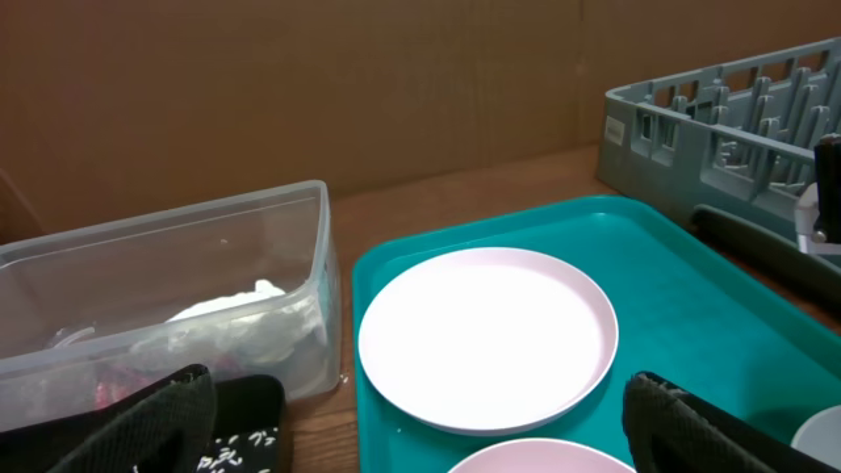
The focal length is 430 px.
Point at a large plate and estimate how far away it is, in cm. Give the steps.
Pixel: (486, 334)
Endpoints: (359, 340), (618, 340)
Size in pixels = 618 - 359 = 259 px
True size ~ 18.1 cm
Depth = focal length * true size / size in pixels = 430 * 18.1 / 259 = 30.1 cm
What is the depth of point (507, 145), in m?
0.614
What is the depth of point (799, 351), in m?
0.274
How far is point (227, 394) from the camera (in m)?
0.276
